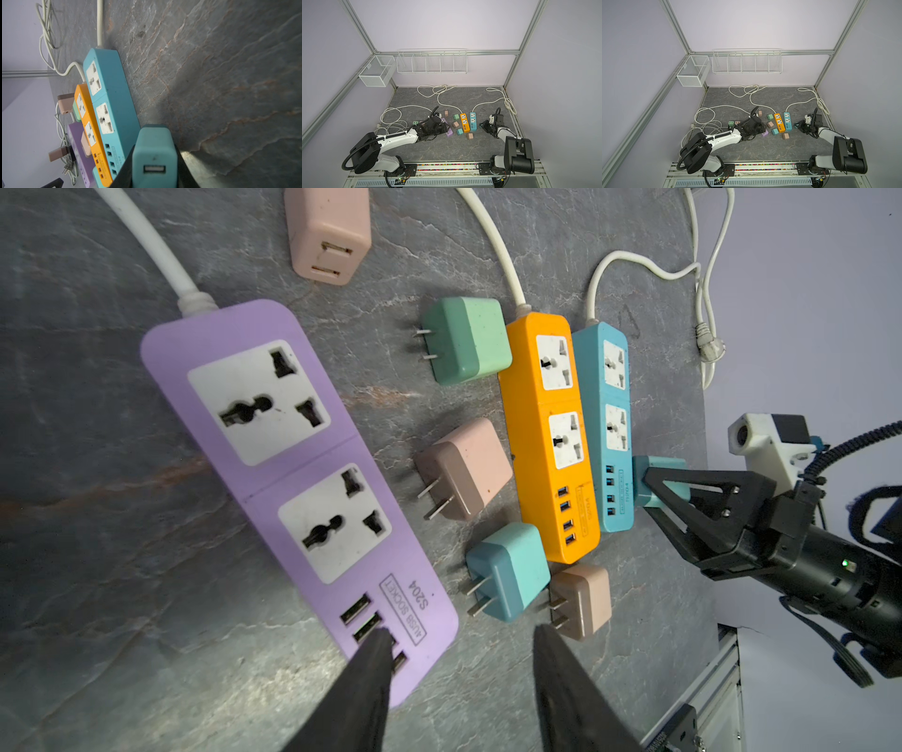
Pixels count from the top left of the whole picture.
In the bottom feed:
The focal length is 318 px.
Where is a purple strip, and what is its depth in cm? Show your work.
Position in the image: (292, 461)
Opposite edges: (203, 315), (434, 662)
Apparent size = sqrt((434 - 203)^2 + (662 - 315)^2) = 417 px
True size: about 15.7 cm
Distance = focal length * true size / apparent size = 318 * 15.7 / 417 = 12.0 cm
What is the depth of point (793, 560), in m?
0.216
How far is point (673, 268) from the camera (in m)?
0.443
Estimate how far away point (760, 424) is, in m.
0.285
